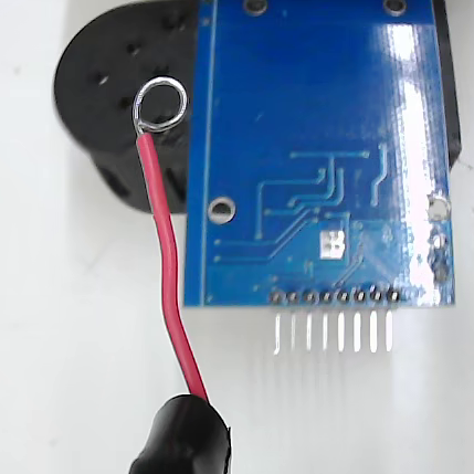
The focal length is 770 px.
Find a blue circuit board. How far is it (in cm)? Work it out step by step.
Position in the image: (319, 167)
Endpoints: (191, 148), (446, 148)
Span in the image = 446 - 191 = 255 px
True span ~ 8.6 cm
Depth = focal length * true span / span in the image = 770 * 8.6 / 255 = 26.0 cm
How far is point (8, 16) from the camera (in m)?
0.36
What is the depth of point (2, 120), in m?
0.35
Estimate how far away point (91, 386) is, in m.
0.32
